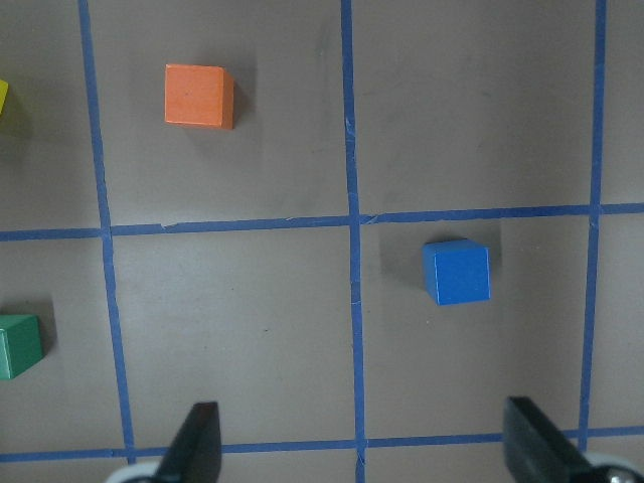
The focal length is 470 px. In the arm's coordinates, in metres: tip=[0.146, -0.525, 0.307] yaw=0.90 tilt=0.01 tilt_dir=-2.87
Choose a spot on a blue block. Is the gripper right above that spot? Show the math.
Blue block: at (457, 266)
Where the gripper would land: (339, 272)
Gap right in the image ≈ 0.105 m
Gap up in the image ≈ 0.011 m
Image right, in the arm's axes = (cos(yaw), sin(yaw)) = (cos(0.90), sin(0.90)) = (0.622, 0.783)
Image up, in the arm's axes = (-sin(yaw), cos(yaw)) = (-0.783, 0.622)
Move = gap right · image right + gap up · image up = 0.105 · (0.622, 0.783) + 0.011 · (-0.783, 0.622) = (0.057, 0.089) m
Target = tip + move = (0.146, -0.525) + (0.057, 0.089) = (0.203, -0.436) m
Length of the move = √(0.057² + 0.089²) = 0.106 m
Lined up (within 0.02 m)? 0.106 ≥ 0.02, so no
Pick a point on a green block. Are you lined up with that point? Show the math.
Green block: at (21, 349)
Where the gripper would land: (339, 272)
Gap right in the image ≈ -0.309 m
Gap up in the image ≈ -0.065 m
Image right, in the arm's axes = (cos(yaw), sin(yaw)) = (cos(0.90), sin(0.90)) = (0.622, 0.783)
Image up, in the arm's axes = (-sin(yaw), cos(yaw)) = (-0.783, 0.622)
Move = gap right · image right + gap up · image up = -0.309 · (0.622, 0.783) + (-0.065) · (-0.783, 0.622) = (-0.141, -0.282) m
Target = tip + move = (0.146, -0.525) + (-0.141, -0.282) = (0.005, -0.807) m
Length of the move = √((-0.141)² + (-0.282)²) = 0.315 m
Lined up (within 0.02 m)? 0.315 ≥ 0.02, so no
